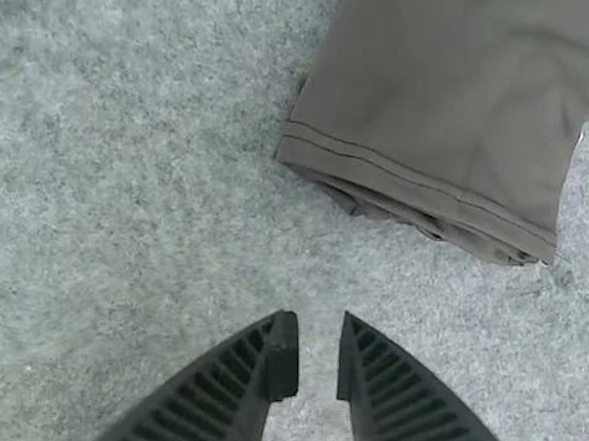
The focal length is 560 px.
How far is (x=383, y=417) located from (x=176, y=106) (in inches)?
8.02

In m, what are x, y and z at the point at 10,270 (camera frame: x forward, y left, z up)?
(0.253, 0.122, -0.022)

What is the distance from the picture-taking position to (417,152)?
267mm

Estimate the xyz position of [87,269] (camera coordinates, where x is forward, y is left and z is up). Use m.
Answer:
(0.259, 0.092, -0.022)

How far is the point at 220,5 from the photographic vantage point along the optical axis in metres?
0.27

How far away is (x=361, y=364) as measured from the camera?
0.11 meters

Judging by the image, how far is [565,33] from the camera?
28.5 cm

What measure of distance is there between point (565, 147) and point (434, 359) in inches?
5.20

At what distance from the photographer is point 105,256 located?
0.26 m

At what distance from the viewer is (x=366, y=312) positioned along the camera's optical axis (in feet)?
0.93

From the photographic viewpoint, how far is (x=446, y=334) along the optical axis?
11.53 inches

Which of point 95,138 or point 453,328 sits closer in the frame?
point 95,138

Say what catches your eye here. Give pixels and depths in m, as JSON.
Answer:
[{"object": "folded dark shirt", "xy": [474, 76], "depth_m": 0.279}]

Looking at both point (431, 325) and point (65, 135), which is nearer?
point (65, 135)

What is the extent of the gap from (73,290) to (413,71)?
0.19m

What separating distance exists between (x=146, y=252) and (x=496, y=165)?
0.17 m

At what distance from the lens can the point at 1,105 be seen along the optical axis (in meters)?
0.25
